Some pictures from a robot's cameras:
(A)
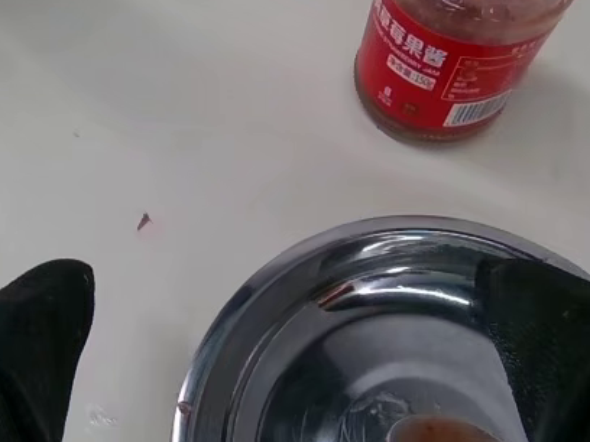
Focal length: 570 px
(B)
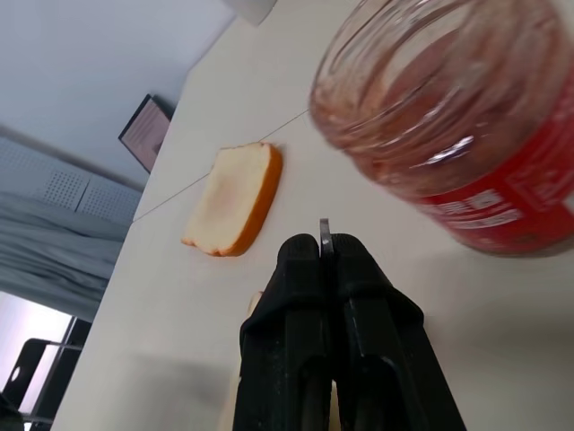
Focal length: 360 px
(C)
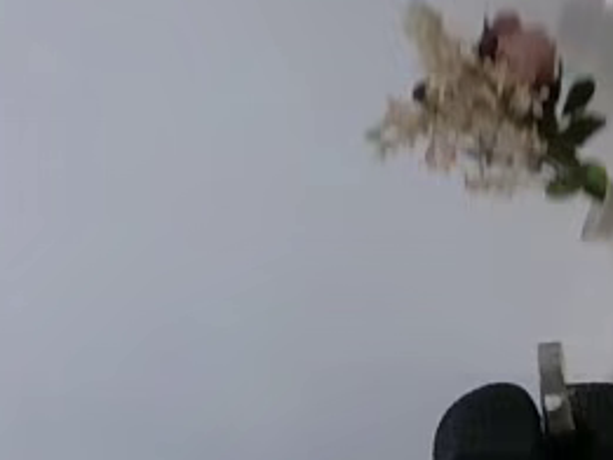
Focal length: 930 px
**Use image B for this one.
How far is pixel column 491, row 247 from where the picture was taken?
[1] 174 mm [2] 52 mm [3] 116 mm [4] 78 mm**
3

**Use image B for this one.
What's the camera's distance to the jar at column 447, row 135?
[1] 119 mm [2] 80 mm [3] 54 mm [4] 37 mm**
2

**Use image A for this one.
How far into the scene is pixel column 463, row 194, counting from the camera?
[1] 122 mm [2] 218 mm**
2

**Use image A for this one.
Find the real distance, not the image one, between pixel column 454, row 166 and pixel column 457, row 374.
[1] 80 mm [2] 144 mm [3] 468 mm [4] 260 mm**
1

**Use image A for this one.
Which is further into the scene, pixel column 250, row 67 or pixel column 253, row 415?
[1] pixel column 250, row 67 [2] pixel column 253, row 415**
1

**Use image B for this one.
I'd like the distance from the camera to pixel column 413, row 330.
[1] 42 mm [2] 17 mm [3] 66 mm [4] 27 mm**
3

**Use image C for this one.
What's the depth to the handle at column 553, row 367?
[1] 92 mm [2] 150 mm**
1

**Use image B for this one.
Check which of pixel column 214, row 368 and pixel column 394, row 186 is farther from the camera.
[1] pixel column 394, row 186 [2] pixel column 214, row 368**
2

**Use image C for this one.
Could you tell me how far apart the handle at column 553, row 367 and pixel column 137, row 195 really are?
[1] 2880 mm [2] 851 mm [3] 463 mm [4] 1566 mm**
2

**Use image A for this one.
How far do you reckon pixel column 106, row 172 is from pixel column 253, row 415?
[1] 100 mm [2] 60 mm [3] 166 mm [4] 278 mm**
1

